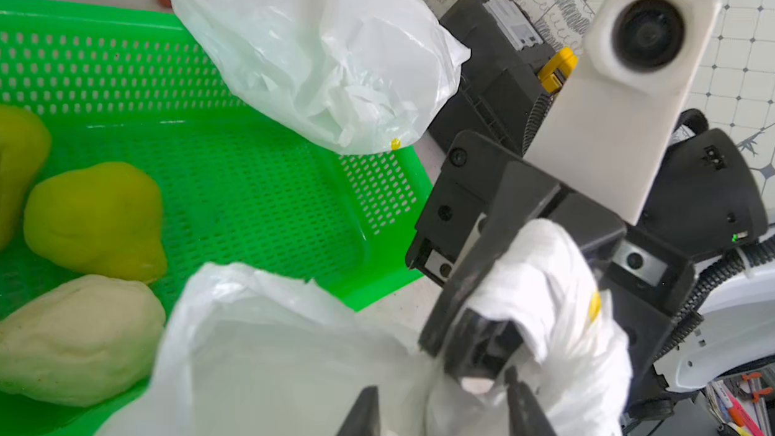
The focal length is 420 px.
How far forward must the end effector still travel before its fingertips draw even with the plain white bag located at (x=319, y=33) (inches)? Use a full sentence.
For the fingertips to be even with the plain white bag located at (x=319, y=33), the arm must advance 14.1 in.
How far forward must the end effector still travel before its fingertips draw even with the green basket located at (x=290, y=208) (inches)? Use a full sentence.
For the fingertips to be even with the green basket located at (x=290, y=208), the arm must advance 12.1 in.
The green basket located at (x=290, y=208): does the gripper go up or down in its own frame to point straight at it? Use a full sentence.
In the gripper's own frame, pointing straight at the green basket located at (x=290, y=208) requires the gripper to move down.
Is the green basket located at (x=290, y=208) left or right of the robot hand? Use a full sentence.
Compared with the jaws, the green basket located at (x=290, y=208) is off to the left.
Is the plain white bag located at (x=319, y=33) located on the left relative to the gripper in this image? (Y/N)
Y.
